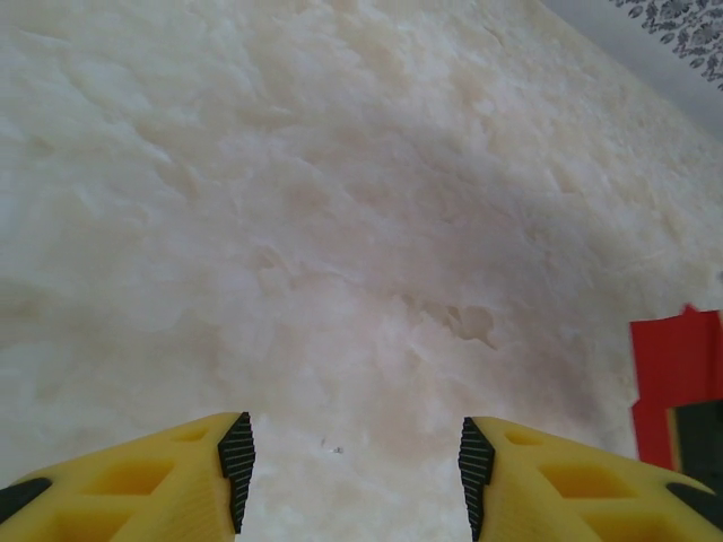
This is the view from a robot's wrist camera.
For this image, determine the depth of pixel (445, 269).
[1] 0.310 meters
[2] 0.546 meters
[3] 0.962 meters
1
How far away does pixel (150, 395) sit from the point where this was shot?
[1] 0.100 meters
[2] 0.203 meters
2
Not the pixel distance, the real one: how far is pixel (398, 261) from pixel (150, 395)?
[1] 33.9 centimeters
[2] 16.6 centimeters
2
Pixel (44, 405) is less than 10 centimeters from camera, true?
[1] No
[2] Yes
1
